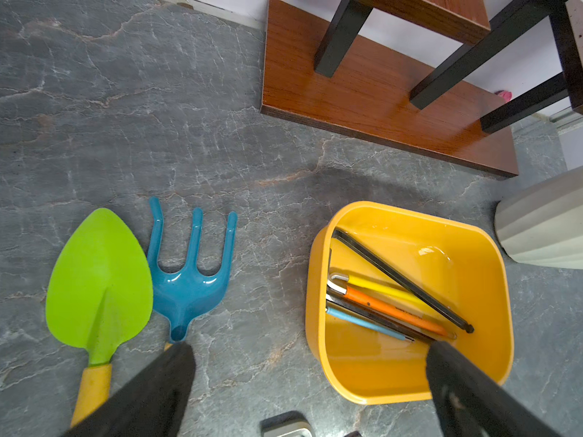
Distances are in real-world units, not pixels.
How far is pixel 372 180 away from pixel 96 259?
0.990 ft

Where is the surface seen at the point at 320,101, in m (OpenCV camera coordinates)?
(0.037, -0.137, 0.303)

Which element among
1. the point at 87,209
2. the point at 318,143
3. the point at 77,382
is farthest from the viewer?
the point at 318,143

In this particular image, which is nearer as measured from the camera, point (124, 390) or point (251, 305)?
point (124, 390)

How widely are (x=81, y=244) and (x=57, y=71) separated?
6.08 inches

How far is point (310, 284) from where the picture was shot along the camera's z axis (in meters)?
0.24

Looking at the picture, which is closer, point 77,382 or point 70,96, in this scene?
point 77,382

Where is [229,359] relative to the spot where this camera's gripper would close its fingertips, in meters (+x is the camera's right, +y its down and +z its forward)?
(-0.062, 0.072, 0.136)

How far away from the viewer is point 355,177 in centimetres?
31.6

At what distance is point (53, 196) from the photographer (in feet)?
0.71

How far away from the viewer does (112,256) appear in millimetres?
210

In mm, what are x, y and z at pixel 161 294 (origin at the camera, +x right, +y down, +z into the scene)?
(-111, 61, 220)

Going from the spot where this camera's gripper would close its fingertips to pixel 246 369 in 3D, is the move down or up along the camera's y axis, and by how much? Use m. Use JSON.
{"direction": "down", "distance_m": 0.083}

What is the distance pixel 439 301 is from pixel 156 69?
0.42 meters

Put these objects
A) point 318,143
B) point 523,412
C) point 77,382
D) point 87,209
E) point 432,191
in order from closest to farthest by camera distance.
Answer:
point 523,412 < point 77,382 < point 87,209 < point 318,143 < point 432,191

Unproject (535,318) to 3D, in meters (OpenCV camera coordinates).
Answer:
(0.399, 0.153, 0.377)

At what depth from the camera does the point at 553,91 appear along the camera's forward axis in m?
0.31

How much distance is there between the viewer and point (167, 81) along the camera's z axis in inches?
10.41

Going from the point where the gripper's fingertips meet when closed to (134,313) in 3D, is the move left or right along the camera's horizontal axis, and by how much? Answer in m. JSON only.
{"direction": "left", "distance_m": 0.134}

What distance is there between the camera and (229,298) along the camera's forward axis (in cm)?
24.2

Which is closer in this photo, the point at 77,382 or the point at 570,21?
the point at 77,382

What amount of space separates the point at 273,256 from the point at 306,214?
0.06 m

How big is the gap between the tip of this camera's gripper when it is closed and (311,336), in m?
0.13

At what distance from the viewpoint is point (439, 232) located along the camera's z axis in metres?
0.28

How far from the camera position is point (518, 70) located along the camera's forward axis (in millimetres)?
410

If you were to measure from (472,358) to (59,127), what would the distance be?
0.47m

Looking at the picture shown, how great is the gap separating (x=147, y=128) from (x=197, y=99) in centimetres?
5.8
